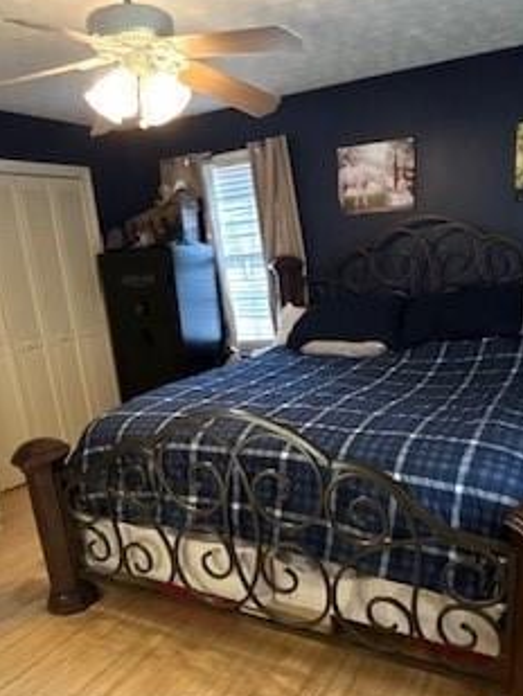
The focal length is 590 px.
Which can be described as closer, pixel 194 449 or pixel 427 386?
pixel 194 449

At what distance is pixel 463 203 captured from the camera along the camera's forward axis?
3.66 meters

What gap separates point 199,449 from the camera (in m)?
2.04

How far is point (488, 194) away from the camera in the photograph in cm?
359

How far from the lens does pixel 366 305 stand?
137 inches

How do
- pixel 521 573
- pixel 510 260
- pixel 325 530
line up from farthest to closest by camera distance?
pixel 510 260
pixel 325 530
pixel 521 573

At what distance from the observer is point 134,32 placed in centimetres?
201

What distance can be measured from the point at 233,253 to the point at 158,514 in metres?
2.71

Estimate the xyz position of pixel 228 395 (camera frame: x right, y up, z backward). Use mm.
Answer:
(-138, -231, -2602)

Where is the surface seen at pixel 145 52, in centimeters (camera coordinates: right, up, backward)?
(-36, 91, -205)

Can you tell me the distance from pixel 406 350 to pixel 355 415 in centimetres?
114

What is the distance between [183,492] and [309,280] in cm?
235

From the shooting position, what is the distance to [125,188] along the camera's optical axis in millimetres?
4795

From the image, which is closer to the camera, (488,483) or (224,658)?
(488,483)

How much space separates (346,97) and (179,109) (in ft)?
6.60

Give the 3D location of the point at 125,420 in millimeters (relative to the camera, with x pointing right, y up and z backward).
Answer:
(-533, -305, -2327)

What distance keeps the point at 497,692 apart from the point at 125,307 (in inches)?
137

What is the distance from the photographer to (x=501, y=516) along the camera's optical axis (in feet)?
5.06

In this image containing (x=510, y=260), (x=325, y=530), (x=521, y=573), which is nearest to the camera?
(x=521, y=573)

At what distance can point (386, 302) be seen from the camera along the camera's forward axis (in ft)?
11.3

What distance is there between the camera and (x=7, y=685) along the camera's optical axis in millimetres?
1992

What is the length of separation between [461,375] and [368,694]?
1.43m
